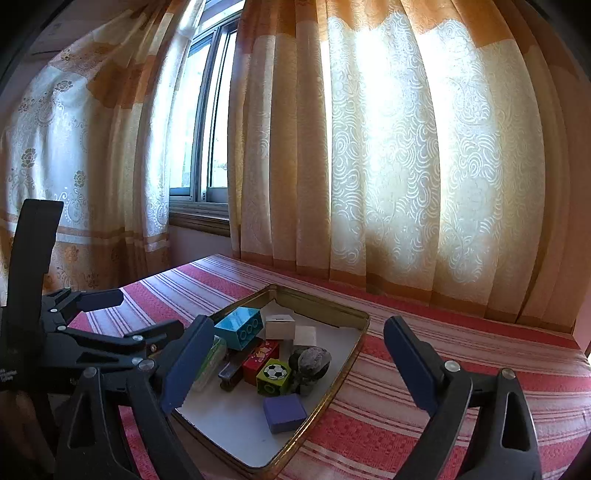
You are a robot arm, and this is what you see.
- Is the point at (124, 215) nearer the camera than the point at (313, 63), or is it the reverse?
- Closer: the point at (313, 63)
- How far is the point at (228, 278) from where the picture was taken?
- About 55.7 centimeters.
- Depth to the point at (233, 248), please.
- That's 70.6 centimeters.
